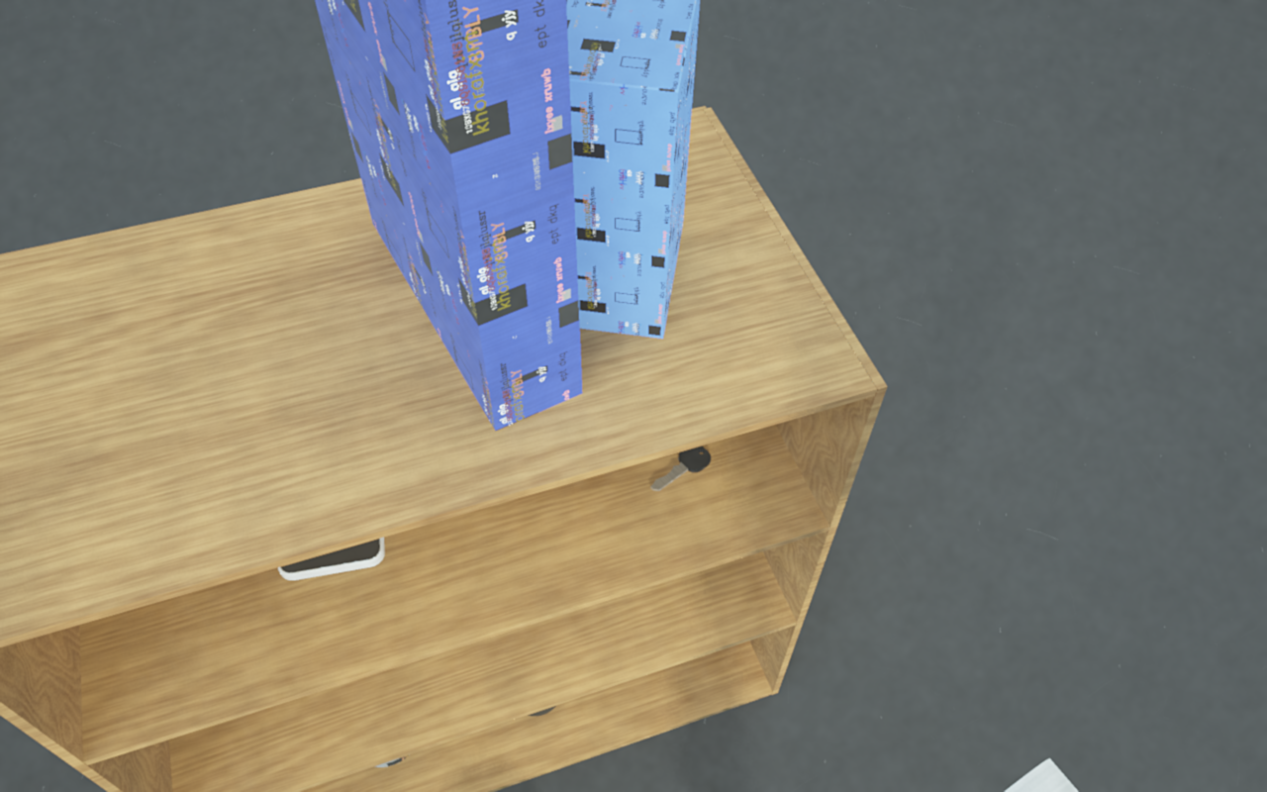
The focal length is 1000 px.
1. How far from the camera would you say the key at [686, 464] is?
approximately 725 mm
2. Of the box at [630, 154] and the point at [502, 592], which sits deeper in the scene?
the point at [502, 592]
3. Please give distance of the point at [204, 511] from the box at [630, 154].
approximately 284 mm
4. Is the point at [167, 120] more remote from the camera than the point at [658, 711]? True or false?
true
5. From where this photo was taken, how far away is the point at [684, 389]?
approximately 572 mm
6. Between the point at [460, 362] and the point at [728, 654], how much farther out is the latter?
approximately 410 mm
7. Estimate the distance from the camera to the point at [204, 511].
approximately 519 mm
